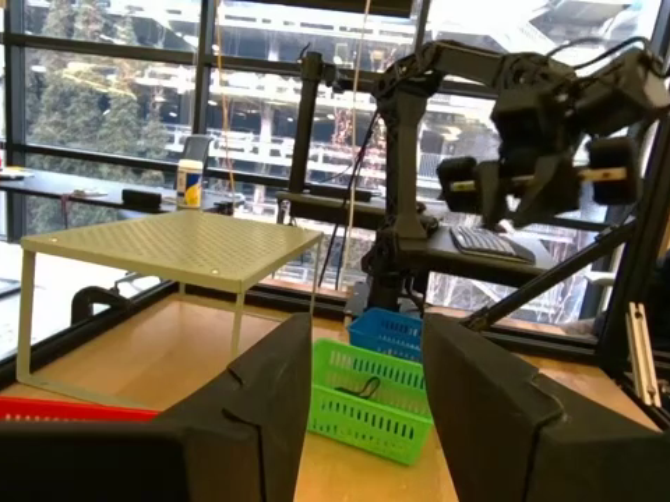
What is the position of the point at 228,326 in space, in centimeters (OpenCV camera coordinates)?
(-15.9, 11.3, 66.9)

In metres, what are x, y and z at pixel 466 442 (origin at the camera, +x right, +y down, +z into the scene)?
(0.023, 0.034, 0.080)

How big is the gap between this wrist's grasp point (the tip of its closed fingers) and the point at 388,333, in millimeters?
560

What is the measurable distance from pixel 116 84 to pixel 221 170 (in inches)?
39.93

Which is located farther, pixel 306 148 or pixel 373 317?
pixel 306 148

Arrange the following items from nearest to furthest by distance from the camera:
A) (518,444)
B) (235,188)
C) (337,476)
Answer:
1. (518,444)
2. (337,476)
3. (235,188)

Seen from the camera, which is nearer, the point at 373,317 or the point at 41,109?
the point at 373,317

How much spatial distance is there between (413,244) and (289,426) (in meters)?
0.652

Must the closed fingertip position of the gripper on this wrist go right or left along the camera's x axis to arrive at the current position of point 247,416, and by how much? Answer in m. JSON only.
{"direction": "left", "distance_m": 0.019}

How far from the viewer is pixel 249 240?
0.560 meters

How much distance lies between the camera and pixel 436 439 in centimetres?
46.0

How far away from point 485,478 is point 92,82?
3885 mm

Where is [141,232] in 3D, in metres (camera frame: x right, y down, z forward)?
(-0.223, -0.022, 0.516)

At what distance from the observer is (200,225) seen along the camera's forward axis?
60.5 centimetres

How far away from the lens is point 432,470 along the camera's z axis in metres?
0.410

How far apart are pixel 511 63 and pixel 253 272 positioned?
1.340 feet

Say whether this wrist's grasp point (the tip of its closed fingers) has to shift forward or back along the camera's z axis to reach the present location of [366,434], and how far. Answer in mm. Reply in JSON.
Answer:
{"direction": "forward", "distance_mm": 310}

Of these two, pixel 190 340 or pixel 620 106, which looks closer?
pixel 620 106

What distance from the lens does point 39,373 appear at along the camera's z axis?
47.1cm

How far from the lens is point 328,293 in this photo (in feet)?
2.691

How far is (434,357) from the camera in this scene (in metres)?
0.095

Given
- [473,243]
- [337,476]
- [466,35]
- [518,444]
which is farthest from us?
[466,35]

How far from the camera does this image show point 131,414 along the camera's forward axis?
1.123 ft

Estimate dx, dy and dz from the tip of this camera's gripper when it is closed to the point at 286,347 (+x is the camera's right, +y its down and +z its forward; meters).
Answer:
(-0.016, -0.002, -0.026)

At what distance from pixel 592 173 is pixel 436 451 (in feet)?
0.994

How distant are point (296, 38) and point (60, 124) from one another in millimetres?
1897

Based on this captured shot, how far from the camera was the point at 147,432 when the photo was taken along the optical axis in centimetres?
3.4
